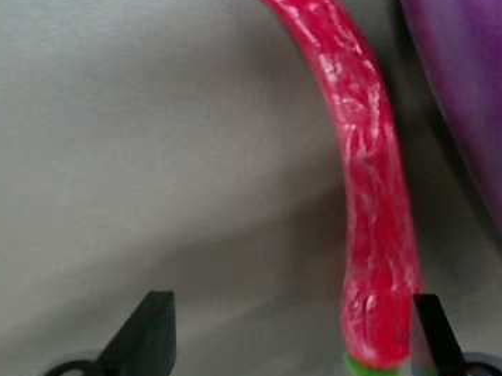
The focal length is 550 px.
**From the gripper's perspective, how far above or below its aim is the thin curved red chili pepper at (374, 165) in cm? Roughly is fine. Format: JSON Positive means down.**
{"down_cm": -4}

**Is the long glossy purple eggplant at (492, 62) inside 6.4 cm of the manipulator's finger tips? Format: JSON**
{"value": false}

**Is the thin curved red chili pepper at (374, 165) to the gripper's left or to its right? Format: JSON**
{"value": "right"}

